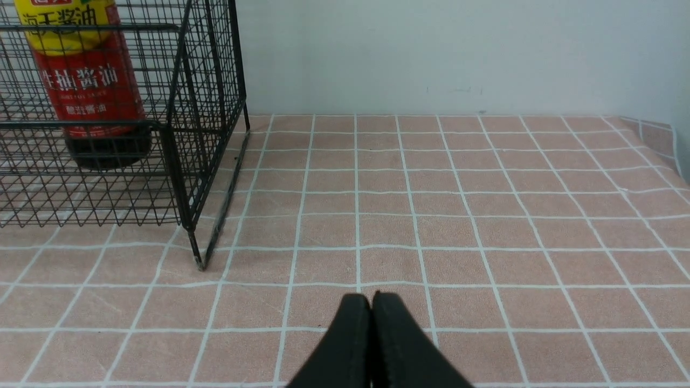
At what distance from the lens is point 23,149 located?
50.8 centimetres

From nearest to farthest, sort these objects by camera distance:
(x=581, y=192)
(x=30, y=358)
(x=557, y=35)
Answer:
(x=30, y=358)
(x=581, y=192)
(x=557, y=35)

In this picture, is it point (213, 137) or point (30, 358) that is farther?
point (213, 137)

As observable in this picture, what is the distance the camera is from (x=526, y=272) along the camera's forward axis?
361 millimetres

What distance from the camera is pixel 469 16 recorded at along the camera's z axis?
52.1cm

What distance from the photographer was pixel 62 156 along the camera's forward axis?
49.7cm

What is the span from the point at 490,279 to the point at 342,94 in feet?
1.011

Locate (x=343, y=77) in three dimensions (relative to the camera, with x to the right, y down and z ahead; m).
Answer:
(-0.014, -0.145, 0.564)

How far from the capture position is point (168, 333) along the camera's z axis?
31.5 centimetres

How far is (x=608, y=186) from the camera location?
1.495 ft

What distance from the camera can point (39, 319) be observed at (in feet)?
1.063

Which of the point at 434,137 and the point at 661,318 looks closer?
the point at 661,318

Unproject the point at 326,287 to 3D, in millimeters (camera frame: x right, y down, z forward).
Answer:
(-21, 61, 350)

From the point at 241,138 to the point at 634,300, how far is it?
40.0 centimetres

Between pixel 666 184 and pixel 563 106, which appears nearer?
pixel 666 184

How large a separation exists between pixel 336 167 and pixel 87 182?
234 mm

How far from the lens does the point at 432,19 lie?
524 millimetres

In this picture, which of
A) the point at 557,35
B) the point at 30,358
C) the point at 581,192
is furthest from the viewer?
the point at 557,35

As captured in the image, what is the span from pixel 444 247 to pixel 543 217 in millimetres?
98

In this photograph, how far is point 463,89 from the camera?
56.9 cm

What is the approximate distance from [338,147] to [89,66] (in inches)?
9.65

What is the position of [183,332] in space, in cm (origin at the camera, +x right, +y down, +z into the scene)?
(-11.1, 8.4, 31.7)

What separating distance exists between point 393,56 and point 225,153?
21.5 cm
